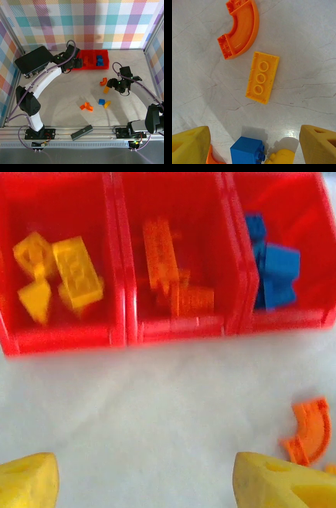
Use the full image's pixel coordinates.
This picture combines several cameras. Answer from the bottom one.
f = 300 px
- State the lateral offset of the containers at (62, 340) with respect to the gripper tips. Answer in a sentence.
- Taken left-right from the claw, the containers at (62, 340) are located 7.8 centimetres to the left.
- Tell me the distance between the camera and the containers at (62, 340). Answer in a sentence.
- The containers at (62, 340) appear at a camera distance of 29.6 centimetres.
